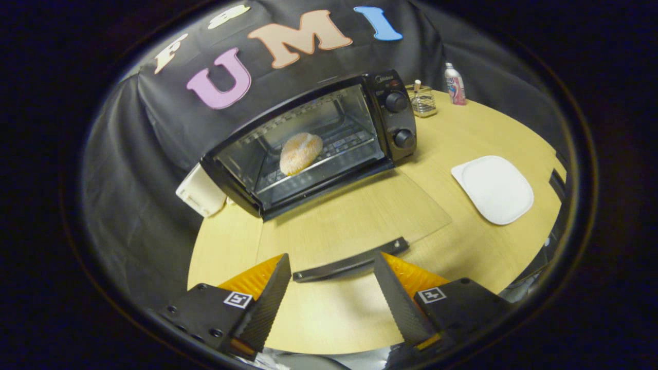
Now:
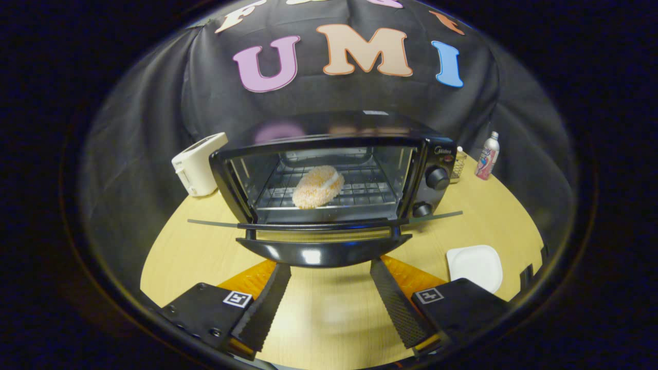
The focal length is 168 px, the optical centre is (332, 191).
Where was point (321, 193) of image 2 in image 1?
[301, 154]
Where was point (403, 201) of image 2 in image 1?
[380, 135]
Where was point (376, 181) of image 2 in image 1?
[354, 132]
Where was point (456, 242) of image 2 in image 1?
[457, 161]
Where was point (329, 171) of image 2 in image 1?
[302, 136]
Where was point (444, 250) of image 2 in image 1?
[447, 170]
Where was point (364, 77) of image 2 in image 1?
[312, 58]
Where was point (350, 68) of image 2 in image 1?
[295, 55]
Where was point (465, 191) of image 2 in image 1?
[451, 119]
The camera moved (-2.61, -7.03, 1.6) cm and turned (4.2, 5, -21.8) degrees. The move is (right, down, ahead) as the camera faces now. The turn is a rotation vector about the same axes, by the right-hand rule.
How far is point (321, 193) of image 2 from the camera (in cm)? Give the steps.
Match in image 1: (301, 154)
Lens distortion: too large to triangulate
Depth by eye: about 23.5 cm
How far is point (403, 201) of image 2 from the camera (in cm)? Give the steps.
Match in image 1: (380, 135)
Lens distortion: too large to triangulate
Depth by eye: about 24.0 cm
